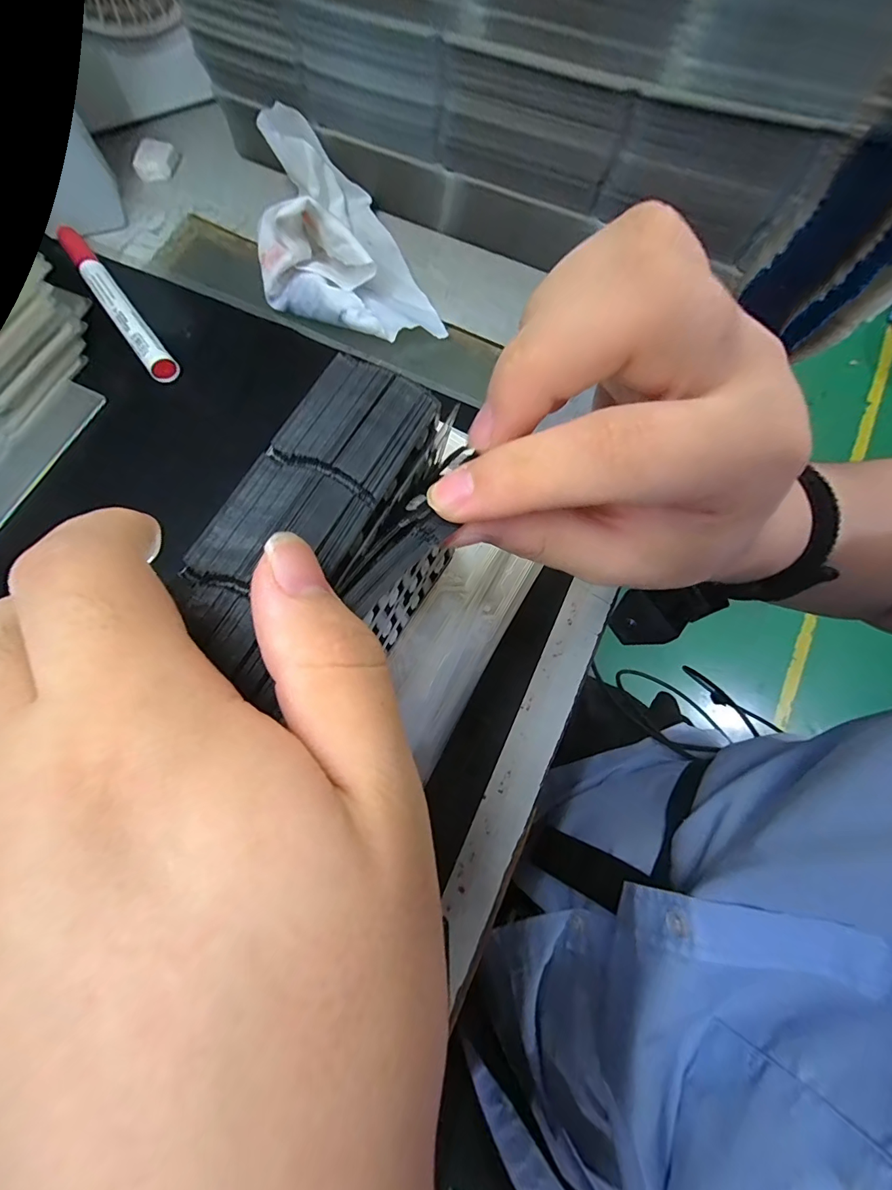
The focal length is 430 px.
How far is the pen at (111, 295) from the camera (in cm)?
28.2
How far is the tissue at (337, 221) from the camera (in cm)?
28.1
